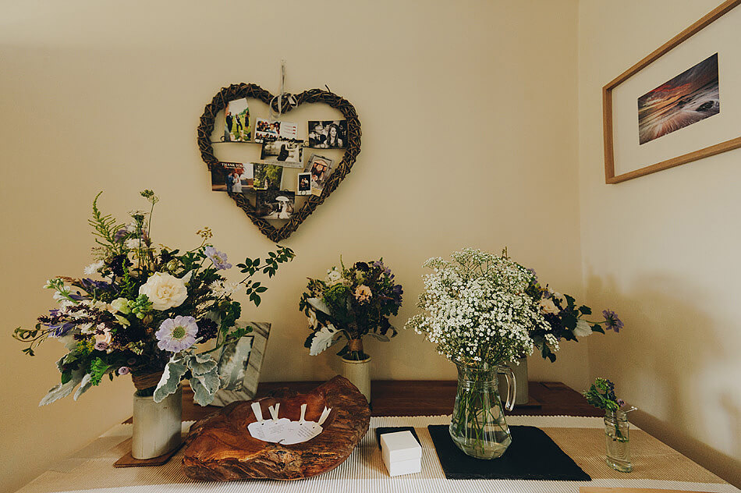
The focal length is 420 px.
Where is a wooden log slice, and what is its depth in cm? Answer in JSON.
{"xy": [270, 459], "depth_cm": 87.6}
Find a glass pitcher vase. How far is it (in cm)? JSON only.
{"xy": [481, 411], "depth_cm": 96.8}
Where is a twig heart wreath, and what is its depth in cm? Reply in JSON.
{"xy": [282, 108], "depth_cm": 145.0}
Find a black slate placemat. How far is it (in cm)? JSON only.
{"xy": [513, 462], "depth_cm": 95.1}
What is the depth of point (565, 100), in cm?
150.8
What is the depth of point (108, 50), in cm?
146.4
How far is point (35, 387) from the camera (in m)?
1.393
